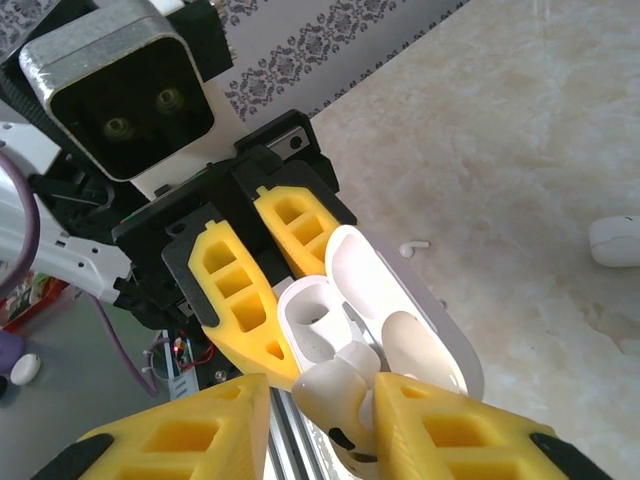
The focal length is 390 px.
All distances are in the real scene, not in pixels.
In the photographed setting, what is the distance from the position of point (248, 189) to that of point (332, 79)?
633 mm

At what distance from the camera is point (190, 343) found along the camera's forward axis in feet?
1.669

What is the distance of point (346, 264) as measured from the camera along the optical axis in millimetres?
113

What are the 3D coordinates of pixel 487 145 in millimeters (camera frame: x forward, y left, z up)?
(472, -202, 119)

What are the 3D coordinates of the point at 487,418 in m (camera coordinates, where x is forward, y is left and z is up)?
(0.069, -0.029, -0.031)

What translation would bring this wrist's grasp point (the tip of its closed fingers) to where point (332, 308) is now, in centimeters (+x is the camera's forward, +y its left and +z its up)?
(2.5, -0.3, 1.6)

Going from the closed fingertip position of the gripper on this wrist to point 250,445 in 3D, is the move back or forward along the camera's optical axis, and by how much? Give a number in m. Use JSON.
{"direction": "back", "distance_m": 0.018}

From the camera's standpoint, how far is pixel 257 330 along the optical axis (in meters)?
0.122

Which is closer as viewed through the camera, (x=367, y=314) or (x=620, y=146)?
(x=367, y=314)

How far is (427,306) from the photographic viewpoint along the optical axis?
0.089 m

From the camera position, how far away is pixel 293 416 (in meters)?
0.406

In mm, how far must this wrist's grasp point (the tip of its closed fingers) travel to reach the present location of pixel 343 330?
21

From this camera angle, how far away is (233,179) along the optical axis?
0.158 meters

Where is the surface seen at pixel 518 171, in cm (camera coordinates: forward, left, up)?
(43.5, -22.0, 8.1)

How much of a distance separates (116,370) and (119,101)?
55.5 centimetres

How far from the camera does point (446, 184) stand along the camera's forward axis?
0.470m

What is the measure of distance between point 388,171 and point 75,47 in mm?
450

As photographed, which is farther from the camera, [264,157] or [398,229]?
[398,229]

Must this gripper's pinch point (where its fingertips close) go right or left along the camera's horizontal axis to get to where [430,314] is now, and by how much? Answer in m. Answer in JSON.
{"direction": "right", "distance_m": 0.024}

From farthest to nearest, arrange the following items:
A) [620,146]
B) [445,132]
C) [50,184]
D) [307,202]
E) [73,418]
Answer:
1. [73,418]
2. [445,132]
3. [620,146]
4. [50,184]
5. [307,202]

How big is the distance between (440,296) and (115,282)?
32.7cm

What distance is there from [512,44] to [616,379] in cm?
45.7

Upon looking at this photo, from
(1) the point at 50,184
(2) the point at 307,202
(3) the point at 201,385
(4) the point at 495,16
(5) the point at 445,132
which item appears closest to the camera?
(2) the point at 307,202

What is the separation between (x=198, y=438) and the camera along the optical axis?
72 mm

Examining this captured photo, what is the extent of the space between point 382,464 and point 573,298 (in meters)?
0.330

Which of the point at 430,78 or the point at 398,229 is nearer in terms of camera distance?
the point at 398,229

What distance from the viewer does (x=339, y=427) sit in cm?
8.8
